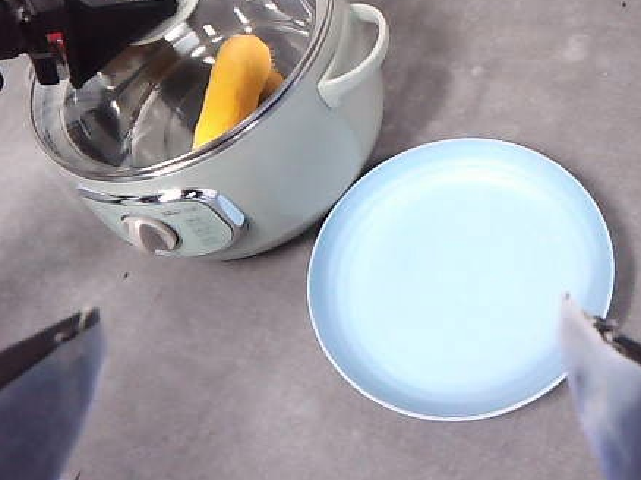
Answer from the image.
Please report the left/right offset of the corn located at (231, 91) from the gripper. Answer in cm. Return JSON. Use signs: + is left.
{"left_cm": 8.0}

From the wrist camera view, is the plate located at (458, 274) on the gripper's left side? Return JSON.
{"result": false}

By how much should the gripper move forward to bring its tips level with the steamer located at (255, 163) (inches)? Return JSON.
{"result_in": 11.2}

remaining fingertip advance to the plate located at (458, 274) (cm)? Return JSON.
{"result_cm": 28.0}

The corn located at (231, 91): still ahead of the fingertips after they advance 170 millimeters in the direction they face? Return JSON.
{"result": true}

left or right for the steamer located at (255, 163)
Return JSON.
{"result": "left"}

